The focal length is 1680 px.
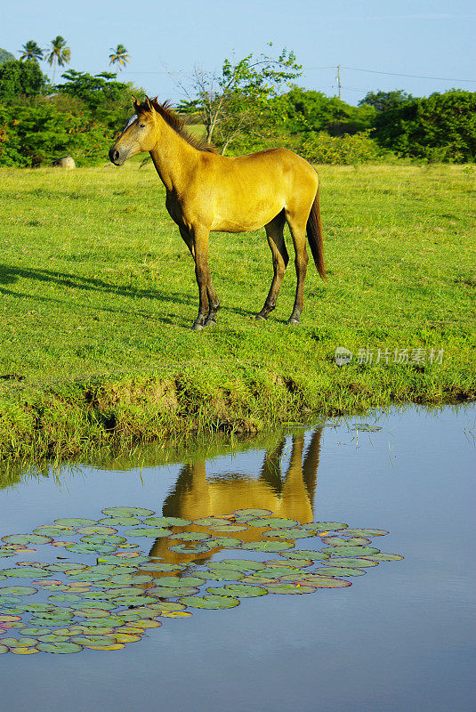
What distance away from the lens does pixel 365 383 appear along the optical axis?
17.9 m

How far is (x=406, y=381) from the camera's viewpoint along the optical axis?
18.2m

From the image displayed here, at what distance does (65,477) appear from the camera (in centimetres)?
1286

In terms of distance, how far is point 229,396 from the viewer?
16.0 m

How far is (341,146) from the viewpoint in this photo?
254 ft

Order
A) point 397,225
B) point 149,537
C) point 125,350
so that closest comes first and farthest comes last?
point 149,537 < point 125,350 < point 397,225

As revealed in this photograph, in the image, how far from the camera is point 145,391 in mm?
15359

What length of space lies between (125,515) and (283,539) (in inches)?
49.7

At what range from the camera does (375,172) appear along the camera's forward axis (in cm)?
5772

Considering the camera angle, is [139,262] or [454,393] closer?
[454,393]

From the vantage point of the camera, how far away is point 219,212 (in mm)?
20187

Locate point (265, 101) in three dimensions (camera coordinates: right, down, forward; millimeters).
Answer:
(1076, -9905, 65437)

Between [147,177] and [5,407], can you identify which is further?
[147,177]

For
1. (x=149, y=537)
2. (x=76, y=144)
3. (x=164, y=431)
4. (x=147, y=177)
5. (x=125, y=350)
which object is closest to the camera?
(x=149, y=537)

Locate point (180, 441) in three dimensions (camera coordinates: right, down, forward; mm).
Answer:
(-510, 757, 14797)

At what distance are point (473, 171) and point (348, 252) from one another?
29128 mm

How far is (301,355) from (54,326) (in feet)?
9.89

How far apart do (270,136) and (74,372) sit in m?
56.1

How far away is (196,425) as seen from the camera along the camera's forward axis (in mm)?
15375

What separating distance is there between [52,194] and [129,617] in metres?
32.3

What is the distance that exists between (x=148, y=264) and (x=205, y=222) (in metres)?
6.47

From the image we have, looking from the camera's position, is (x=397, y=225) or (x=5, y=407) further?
(x=397, y=225)

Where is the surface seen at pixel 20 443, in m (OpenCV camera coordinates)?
(-1.77, 0.71, 13.60)
